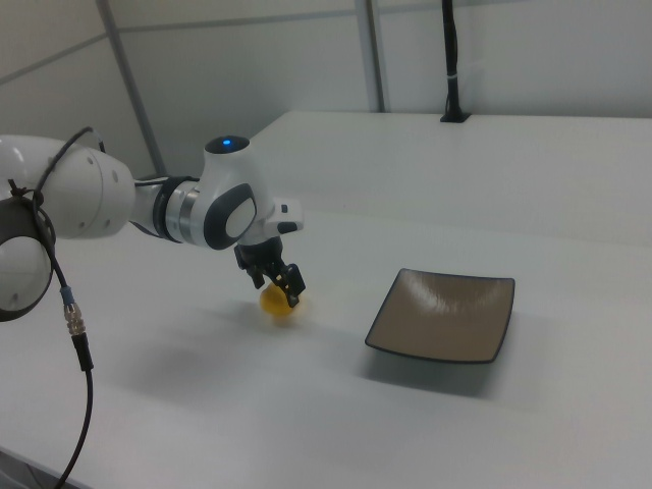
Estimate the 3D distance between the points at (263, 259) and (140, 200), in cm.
24.1
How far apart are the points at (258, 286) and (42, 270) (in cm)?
64.1
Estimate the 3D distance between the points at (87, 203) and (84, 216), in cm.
1.6
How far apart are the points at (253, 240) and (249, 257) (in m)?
0.05
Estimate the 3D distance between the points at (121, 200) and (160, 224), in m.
0.22
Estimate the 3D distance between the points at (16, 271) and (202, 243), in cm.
38.4
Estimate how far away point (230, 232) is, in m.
0.92
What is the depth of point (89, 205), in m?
0.68
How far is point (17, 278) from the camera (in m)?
0.55
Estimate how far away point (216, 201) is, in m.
0.90
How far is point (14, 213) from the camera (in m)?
0.57
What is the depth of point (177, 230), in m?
0.92
